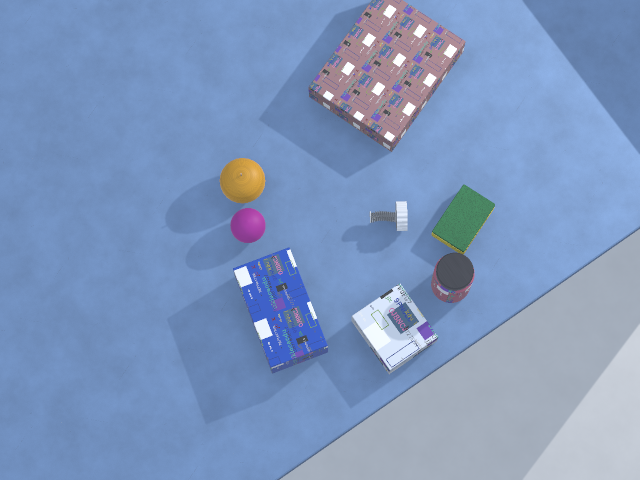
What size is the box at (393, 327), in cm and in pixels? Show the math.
Real size ≈ 10.7 cm
Edges: (375, 300), (414, 356)
Size in the image = sqrt((414 - 375)^2 + (356 - 300)^2) = 68 px
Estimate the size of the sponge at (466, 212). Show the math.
Real size ≈ 9.8 cm
Edges: (446, 244), (479, 194)
Size in the image = sqrt((479 - 446)^2 + (244 - 194)^2) = 60 px
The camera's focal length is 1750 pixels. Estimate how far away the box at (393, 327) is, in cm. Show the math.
Distance from the camera = focal length * real size / size in the image = 1750 * 10.7 / 68 = 275.4 cm
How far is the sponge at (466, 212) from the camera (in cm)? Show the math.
Distance from the camera = focal length * real size / size in the image = 1750 * 9.8 / 60 = 285.8 cm
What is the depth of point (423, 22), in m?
2.856
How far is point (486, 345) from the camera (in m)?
3.433
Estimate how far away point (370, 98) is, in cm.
282.8
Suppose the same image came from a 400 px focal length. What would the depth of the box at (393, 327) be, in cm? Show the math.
Distance from the camera = focal length * real size / size in the image = 400 * 10.7 / 68 = 62.9 cm
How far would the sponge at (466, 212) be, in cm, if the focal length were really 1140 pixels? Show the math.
Distance from the camera = focal length * real size / size in the image = 1140 * 9.8 / 60 = 186.2 cm
